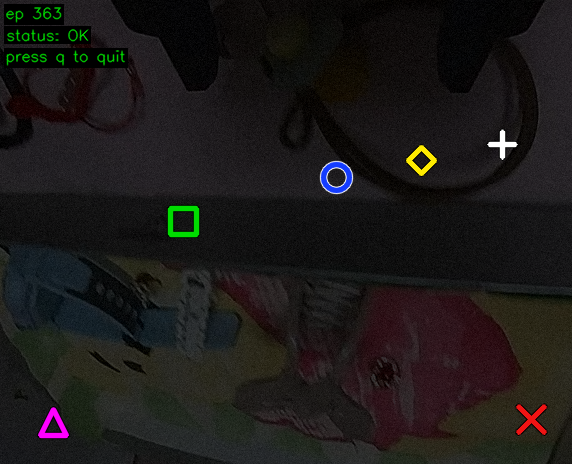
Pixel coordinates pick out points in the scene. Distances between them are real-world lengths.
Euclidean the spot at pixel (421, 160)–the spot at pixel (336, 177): 3 centimeters
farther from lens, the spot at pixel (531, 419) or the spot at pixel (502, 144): The spot at pixel (531, 419)
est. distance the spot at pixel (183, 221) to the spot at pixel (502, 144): 11 centimeters
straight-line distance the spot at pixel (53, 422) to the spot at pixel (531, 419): 141 centimeters
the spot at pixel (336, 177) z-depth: 16 centimeters
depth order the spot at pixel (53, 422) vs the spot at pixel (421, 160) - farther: The spot at pixel (53, 422)
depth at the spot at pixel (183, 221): 17 centimeters
